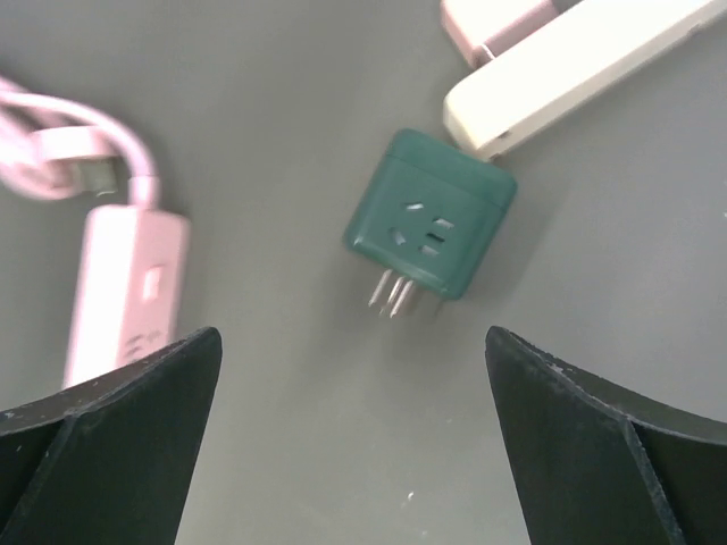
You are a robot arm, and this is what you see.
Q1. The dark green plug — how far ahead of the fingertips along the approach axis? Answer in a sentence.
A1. Measured along the approach axis, the fingertips are short of the dark green plug by 5.4 centimeters.

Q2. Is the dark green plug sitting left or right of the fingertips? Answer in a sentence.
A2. For alignment with the dark green plug, the direction of travel is right.

